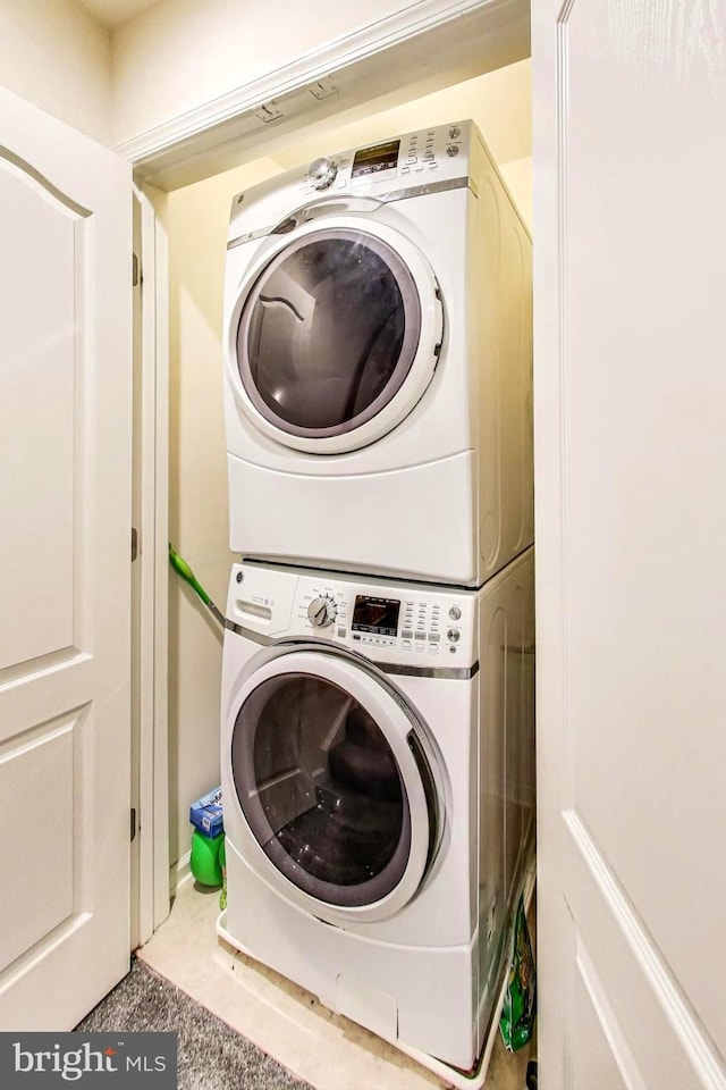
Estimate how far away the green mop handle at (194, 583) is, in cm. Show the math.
Edge pixels: (168, 549), (223, 627)
Physical span ~ 31.5 cm
Span in pixels = sqrt((223 - 168)**2 + (627 - 549)**2) = 95 px
Focal length ~ 500 px
Distance = focal length * physical span / span in pixels = 500 * 31.5 / 95 = 165.8 cm
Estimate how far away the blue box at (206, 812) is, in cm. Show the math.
Edge pixels: (212, 789), (213, 838)
Physical span ~ 16.1 cm
Span in pixels = sqrt((213 - 212)**2 + (838 - 789)**2) = 49 px
Distance = focal length * physical span / span in pixels = 500 * 16.1 / 49 = 164.3 cm
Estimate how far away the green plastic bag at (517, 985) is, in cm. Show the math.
Edge pixels: (526, 912), (506, 1050)
Physical span ~ 34.2 cm
Span in pixels = sqrt((526 - 506)**2 + (1050 - 912)**2) = 139 px
Distance = focal length * physical span / span in pixels = 500 * 34.2 / 139 = 123.0 cm
